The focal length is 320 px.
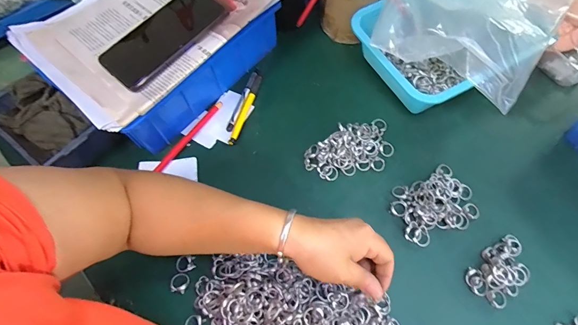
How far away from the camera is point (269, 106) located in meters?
0.51

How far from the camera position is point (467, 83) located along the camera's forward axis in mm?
408

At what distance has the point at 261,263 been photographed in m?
0.39

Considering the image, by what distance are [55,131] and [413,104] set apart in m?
0.49

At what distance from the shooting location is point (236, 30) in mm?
433

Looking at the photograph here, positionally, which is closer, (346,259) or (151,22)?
(346,259)

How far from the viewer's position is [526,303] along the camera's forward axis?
354mm

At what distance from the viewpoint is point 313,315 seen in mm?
338

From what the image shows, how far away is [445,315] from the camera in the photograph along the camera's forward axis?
36.1cm

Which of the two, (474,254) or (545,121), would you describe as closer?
(474,254)

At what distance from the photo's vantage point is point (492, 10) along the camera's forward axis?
37.6 centimetres

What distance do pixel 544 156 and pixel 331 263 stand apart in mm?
372

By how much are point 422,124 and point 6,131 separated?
56.6cm

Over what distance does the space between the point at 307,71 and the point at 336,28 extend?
3.59 inches

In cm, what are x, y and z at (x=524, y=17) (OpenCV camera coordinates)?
(28.6, -17.5, 37.4)

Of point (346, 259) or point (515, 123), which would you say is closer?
point (346, 259)

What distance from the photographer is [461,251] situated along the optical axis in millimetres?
385

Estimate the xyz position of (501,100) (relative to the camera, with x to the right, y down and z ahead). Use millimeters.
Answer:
(265, -77, 383)

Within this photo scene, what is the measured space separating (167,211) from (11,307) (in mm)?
140

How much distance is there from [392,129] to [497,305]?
26.1 cm

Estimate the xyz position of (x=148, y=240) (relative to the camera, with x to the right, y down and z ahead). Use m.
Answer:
(-0.137, 0.077, 0.333)

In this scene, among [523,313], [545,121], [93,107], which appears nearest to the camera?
[523,313]

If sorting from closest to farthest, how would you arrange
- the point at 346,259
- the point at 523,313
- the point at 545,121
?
the point at 346,259 → the point at 523,313 → the point at 545,121
